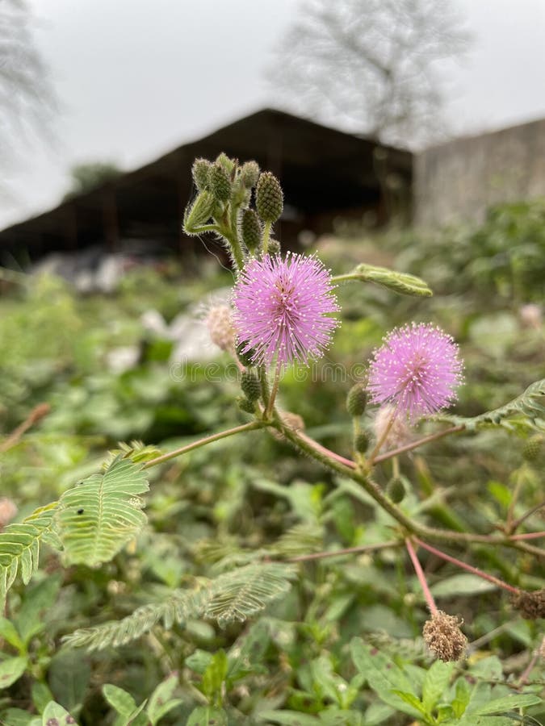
Operator: Tell me if the cluster of buds would slide into a 0.4 inches opening without touching the sides. (Y/N)
Robot: N
Operator: 2 inches: is the pink flower head @ (284, 309) wider than that? (Y/N)
Robot: N
Operator: check: width of the closed leaf @ (102, 513) < 0.9 inches? (Y/N)
Robot: Y
